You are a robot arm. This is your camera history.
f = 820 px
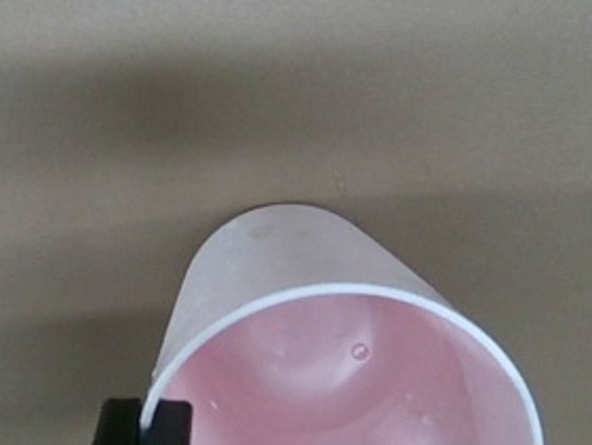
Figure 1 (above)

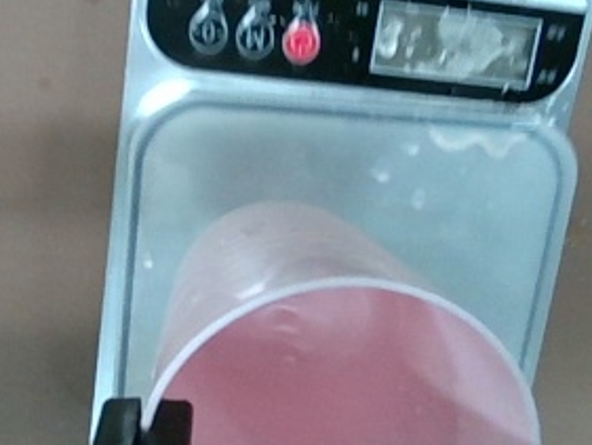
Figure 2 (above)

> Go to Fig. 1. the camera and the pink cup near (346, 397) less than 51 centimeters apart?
yes
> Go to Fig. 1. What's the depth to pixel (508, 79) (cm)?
22
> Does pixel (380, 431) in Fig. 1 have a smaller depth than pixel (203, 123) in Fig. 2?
yes
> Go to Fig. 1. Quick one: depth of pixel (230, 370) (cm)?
23
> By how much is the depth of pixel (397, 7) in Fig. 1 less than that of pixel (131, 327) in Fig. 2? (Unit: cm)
6
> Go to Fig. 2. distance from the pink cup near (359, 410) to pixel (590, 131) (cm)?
15
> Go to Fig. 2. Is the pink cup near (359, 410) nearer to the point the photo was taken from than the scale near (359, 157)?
yes
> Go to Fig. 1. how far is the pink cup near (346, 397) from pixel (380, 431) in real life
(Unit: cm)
2
